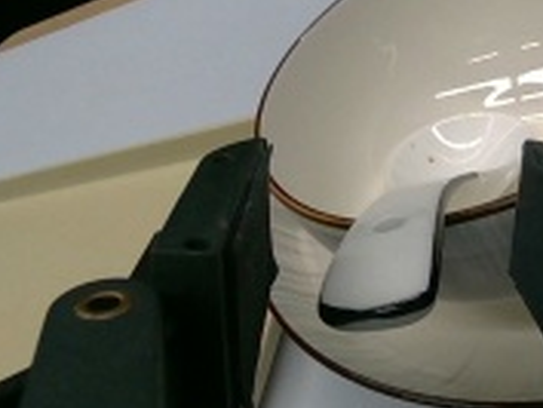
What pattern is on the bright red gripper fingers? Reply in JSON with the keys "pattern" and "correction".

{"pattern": null, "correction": "The gripper fingers are dark green or black, not bright red, and look plain."}

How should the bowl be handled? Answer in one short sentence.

Grip it gently and keep it level, since it looks breakable.

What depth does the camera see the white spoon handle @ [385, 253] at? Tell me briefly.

About 0.097 meters.

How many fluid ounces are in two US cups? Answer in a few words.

16 US fluid ounces

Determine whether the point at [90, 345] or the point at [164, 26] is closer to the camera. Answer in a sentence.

The point at [90, 345] is nearer the lens.

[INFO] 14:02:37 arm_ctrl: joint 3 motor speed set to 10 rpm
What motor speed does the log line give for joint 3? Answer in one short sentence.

The motor speed for joint 3 was set to 10 rpm.

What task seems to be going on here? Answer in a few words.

Probably picking up the spoon

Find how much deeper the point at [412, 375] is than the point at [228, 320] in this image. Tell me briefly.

Roughly 0.082 meters.

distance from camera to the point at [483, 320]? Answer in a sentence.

The camera is 0.175 meters from the point at [483, 320].

